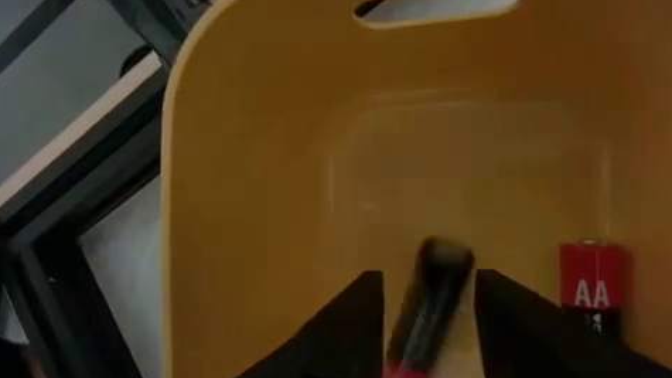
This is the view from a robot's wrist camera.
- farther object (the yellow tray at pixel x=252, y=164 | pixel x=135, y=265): pixel x=135, y=265
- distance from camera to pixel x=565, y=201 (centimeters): 12
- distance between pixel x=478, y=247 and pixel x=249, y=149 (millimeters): 68
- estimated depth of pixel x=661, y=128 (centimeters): 9
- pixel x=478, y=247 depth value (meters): 0.13
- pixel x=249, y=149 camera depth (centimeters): 12
